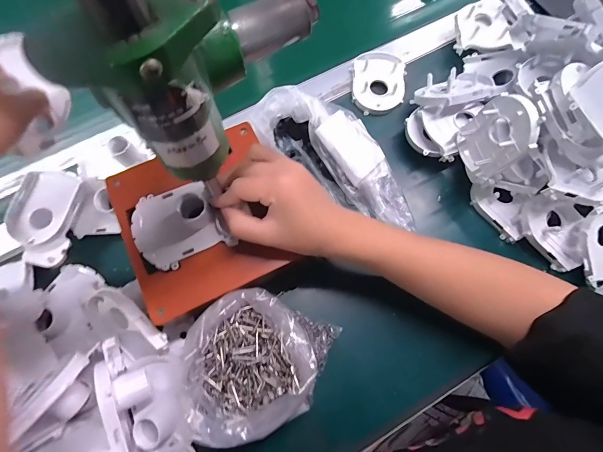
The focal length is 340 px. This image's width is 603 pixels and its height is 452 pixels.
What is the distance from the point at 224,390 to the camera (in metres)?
0.271

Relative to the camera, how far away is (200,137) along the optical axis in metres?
0.183

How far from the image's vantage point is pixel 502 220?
1.243 ft

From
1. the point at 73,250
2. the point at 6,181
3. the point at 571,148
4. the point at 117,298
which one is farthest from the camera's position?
the point at 6,181

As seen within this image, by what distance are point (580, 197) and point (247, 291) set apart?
1.085 feet

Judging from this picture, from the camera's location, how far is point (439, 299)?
0.305 metres

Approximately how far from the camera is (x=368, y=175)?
0.376 m

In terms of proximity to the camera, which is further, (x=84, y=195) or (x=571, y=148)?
(x=84, y=195)

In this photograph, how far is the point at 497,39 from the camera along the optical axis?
1.377 feet

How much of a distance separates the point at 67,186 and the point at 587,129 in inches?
20.28

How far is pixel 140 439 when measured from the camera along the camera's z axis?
0.287m

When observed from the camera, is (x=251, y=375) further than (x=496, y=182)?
No

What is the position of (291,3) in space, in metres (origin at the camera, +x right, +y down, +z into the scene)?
(-0.005, -0.121, 0.183)

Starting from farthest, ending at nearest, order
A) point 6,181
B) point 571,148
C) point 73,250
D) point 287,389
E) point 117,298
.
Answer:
point 6,181 > point 73,250 > point 571,148 > point 117,298 > point 287,389

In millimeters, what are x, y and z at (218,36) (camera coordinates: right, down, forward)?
(-42, -96, 171)

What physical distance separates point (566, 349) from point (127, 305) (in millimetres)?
364

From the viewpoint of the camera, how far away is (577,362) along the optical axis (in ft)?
0.836

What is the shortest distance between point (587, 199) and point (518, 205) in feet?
0.193

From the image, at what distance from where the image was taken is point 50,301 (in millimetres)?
329

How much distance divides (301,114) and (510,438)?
1.128 ft

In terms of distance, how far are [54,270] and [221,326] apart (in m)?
0.207

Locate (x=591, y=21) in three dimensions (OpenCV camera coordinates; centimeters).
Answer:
(29.4, -20.8, 34.3)

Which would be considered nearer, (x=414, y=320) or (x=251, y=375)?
(x=251, y=375)
